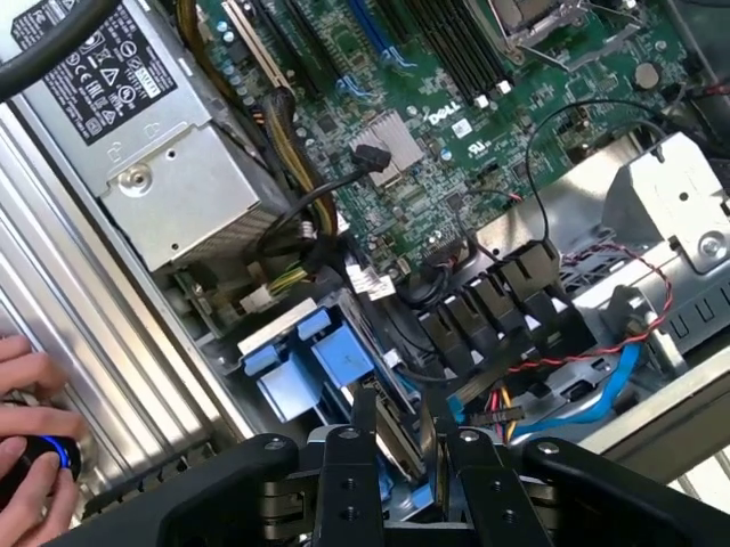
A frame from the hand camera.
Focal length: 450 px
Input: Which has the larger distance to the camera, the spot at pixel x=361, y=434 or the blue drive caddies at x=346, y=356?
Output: Probably the blue drive caddies at x=346, y=356.
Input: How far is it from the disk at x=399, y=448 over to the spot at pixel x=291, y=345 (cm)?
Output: Roughly 7.8 cm in a straight line.
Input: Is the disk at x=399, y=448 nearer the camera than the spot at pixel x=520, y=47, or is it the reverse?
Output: It looks like the disk at x=399, y=448 is nearer.
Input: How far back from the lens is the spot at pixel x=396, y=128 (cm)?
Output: Roughly 34.4 cm.
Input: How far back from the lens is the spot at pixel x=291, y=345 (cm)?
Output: About 24.0 cm.
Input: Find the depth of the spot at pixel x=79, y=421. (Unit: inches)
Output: It's about 14.1 in away.
